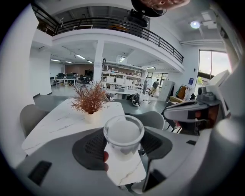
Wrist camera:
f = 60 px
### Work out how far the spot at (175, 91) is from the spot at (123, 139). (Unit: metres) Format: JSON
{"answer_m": 4.877}

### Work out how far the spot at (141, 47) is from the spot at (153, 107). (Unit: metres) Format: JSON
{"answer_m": 2.674}

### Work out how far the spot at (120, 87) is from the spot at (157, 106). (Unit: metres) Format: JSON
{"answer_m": 2.120}

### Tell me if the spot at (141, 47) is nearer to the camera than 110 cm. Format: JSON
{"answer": false}

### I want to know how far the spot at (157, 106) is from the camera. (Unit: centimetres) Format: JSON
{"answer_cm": 272.7}

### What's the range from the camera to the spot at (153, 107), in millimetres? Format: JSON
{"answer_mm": 2502}

